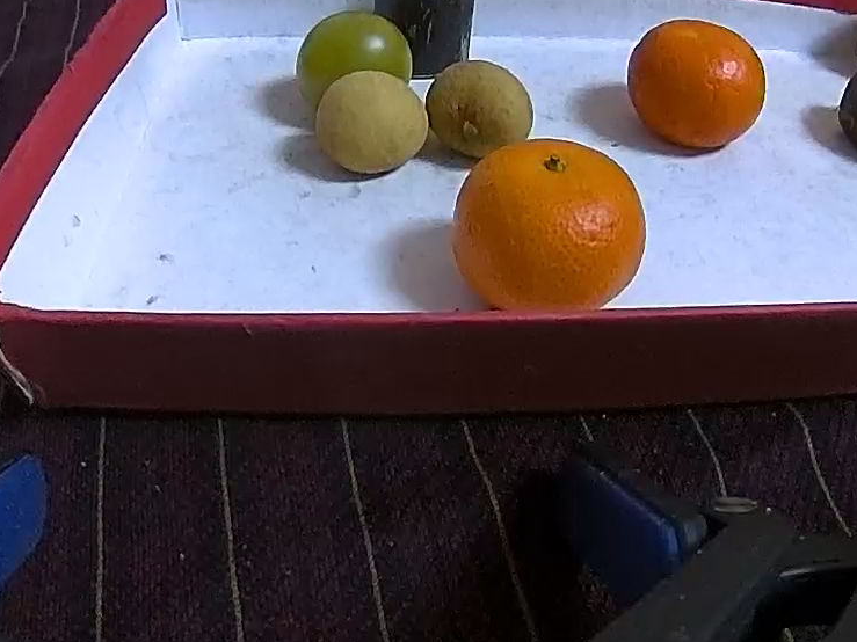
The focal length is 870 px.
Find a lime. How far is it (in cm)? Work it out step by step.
Location: (354, 41)
Edges: (296, 69), (405, 38)
Size in the image = sqrt((405 - 296)^2 + (69 - 38)^2) = 113 px
Real size ≈ 3.4 cm
Depth = focal length * real size / size in the image = 870 * 3.4 / 113 = 26.2 cm
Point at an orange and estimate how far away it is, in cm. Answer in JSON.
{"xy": [546, 218], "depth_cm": 17.3}
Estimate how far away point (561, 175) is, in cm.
17.7
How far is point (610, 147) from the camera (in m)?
0.246
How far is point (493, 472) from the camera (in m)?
0.160
